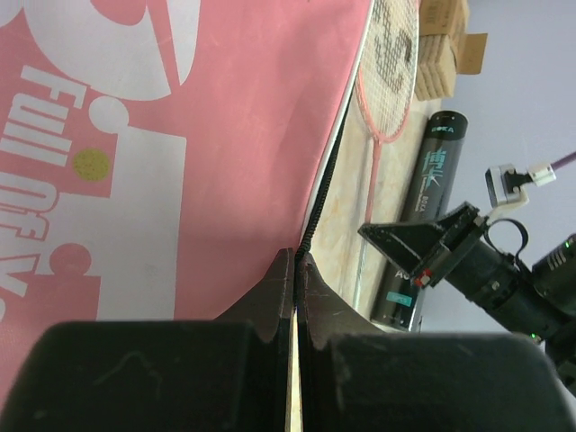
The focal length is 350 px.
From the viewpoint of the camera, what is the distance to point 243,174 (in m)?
0.153

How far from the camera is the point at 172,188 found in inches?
6.03

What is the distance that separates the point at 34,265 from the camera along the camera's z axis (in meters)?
0.138

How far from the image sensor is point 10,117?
128mm

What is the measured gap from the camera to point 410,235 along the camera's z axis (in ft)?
1.278

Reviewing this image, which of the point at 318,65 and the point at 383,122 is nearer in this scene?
the point at 318,65

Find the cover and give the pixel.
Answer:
(225, 135)

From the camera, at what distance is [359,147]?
16.58 inches

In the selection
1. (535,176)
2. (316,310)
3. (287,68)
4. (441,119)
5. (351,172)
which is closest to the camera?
(316,310)

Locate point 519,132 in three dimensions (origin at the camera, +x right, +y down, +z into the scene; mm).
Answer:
(456, -168, 698)

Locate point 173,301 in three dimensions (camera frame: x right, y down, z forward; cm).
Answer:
(-5.3, 3.8, 15.6)

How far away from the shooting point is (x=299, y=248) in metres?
0.135

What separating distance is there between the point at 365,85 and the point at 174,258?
330 mm

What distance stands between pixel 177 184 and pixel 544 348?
0.375 m

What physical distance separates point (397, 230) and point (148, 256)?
303 millimetres

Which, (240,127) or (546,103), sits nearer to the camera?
(240,127)

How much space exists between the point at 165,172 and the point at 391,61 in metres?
0.399

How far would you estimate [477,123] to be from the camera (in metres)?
0.740
